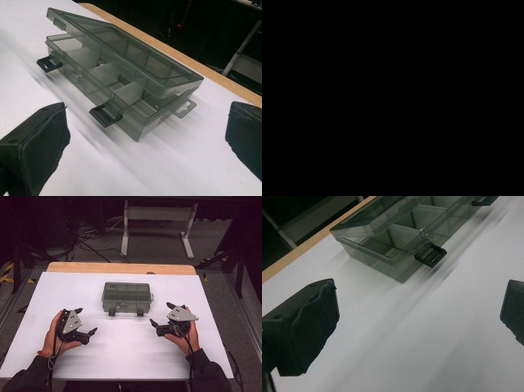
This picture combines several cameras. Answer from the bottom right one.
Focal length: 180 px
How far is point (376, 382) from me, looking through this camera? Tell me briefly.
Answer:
The camera is 5.8 in from point (376, 382).
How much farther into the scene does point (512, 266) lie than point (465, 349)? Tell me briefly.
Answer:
The gap is 1.4 in.
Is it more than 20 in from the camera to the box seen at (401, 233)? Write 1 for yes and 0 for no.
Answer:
0
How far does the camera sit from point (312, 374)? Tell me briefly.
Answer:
6.8 in from the camera.
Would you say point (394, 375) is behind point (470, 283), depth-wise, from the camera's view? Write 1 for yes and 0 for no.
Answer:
0
